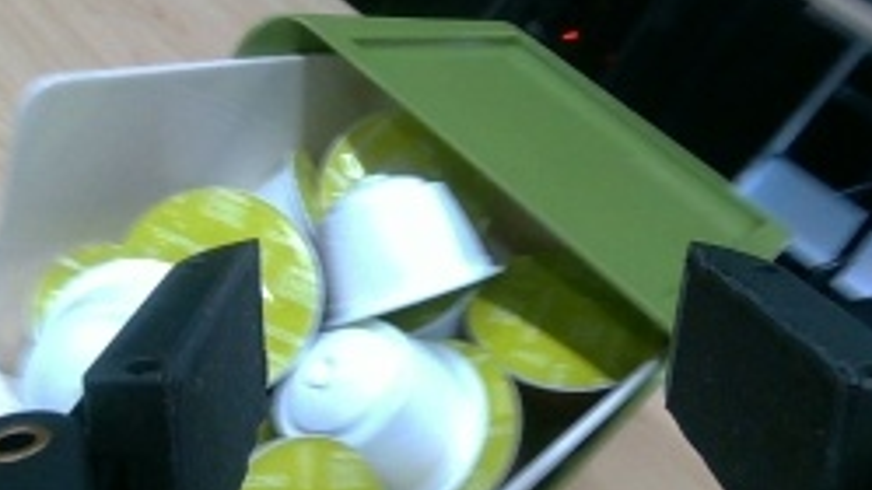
Starting above the lid, does the gripper need to move right in the image to reach the capsules at (390,239)?
=> no
Horizontally in the camera view, the space between the lid and the capsules at (390,239) lies on which side of the capsules at (390,239), right or left?
=> right
